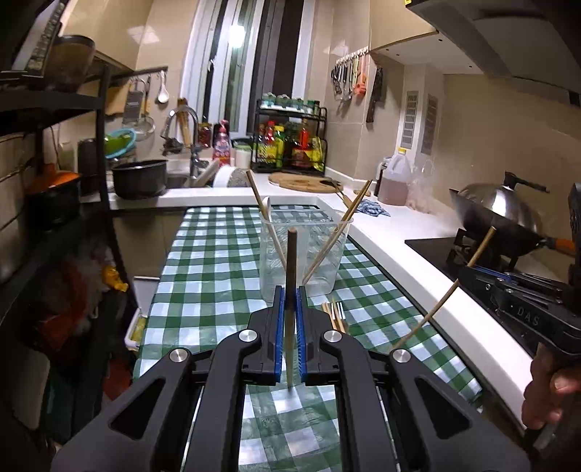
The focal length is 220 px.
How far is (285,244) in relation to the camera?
0.349 m

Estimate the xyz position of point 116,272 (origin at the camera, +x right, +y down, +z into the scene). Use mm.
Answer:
(-706, 145, 690)

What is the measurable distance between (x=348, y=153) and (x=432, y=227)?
546 mm

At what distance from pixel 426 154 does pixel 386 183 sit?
0.288 m

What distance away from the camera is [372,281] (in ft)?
1.534

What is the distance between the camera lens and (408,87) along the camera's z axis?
79.4 cm

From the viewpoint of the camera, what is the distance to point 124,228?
2.249ft

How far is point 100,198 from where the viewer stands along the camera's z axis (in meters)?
0.582

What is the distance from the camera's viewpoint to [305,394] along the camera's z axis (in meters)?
0.228

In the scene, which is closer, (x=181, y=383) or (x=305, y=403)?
(x=181, y=383)

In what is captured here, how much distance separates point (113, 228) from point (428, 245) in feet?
3.507

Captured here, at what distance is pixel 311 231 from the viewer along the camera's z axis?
34.2 centimetres

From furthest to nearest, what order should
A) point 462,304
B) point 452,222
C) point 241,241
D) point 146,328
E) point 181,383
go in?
point 452,222, point 241,241, point 462,304, point 146,328, point 181,383

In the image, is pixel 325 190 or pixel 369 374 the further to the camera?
pixel 325 190

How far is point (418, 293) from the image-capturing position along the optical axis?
37.7 cm

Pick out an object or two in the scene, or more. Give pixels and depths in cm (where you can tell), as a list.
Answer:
- green checked tablecloth (203, 275): 42.2 cm
- wooden chopstick (290, 275)
- clear plastic container (304, 254)
- dark shelf (51, 100)

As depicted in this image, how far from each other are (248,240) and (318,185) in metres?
0.489

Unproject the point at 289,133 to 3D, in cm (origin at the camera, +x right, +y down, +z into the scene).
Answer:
(-1.0, -58.9, 118.5)
